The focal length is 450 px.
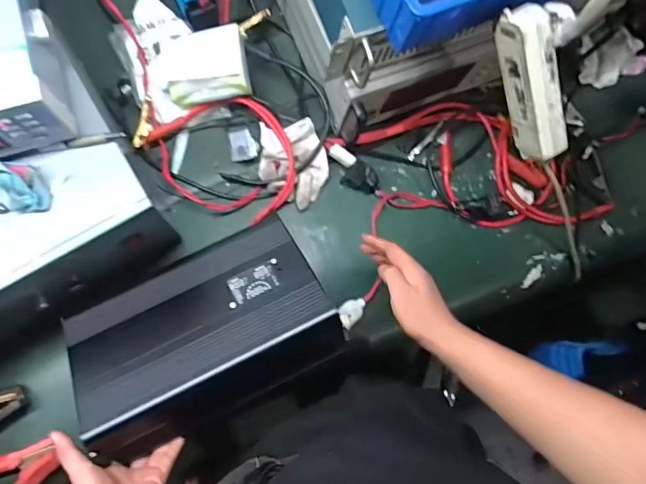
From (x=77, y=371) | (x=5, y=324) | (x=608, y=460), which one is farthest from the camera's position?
(x=5, y=324)

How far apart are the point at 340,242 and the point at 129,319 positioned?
33.7 cm

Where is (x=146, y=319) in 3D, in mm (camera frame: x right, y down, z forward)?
(-231, 101, 564)

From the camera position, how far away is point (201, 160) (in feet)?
2.34

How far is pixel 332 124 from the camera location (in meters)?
0.73

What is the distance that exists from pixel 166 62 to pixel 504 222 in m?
0.60

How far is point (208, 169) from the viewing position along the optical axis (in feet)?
2.34

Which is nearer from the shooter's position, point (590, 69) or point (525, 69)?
point (525, 69)

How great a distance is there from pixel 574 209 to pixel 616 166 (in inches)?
5.74

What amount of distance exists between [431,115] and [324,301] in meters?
0.41

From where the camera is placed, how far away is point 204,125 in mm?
711

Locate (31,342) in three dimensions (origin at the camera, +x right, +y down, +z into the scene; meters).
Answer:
(-0.458, 0.158, 0.659)

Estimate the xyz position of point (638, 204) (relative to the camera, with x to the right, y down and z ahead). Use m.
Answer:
(0.509, -0.061, 0.785)

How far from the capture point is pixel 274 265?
0.56 meters

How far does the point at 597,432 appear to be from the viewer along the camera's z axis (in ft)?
1.28

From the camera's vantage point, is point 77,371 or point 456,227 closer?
point 77,371

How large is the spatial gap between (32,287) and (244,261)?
26.5 centimetres

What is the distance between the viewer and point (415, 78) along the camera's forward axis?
0.65 m

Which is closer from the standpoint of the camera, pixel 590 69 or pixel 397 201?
pixel 397 201

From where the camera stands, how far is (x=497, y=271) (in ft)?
2.49

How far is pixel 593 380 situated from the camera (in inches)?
43.54

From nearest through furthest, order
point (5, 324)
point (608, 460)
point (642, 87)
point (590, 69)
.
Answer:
point (608, 460) < point (5, 324) < point (590, 69) < point (642, 87)

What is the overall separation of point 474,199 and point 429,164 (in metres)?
0.09
